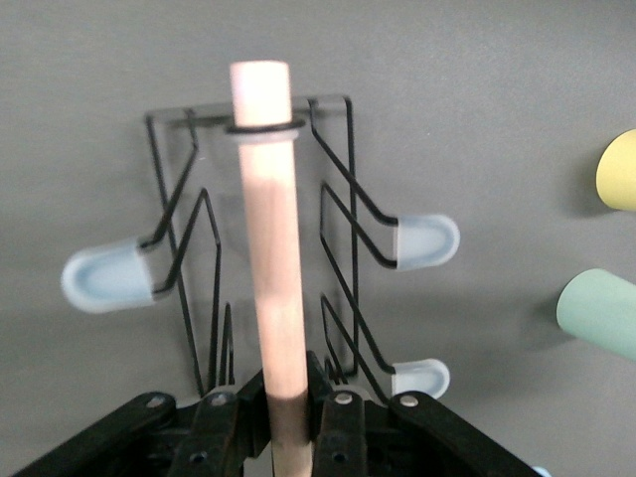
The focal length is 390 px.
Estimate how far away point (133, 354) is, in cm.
30.4
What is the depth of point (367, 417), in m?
0.110
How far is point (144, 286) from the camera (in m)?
0.129
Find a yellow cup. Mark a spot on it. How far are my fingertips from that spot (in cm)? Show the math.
Where the fingertips would meet: pixel (296, 388), depth ≈ 16.4 cm
Yellow cup: pixel (617, 166), depth ≈ 35.2 cm
Ahead = object depth - fingertip depth = 35.2 - 16.4 = 18.8 cm
Right of the fingertips ≈ 28.4 cm
Down from the fingertips ≈ -13.3 cm
Total distance = √(ahead² + right² + down²) = √(18.8² + 28.4² + (-13.3)²) = 36.6 cm
